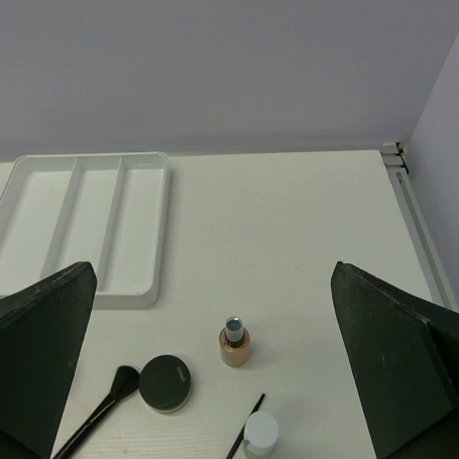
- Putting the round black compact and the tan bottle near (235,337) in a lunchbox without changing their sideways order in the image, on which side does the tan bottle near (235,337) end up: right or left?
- Right.
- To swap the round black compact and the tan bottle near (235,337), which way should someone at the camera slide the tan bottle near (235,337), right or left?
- Left.
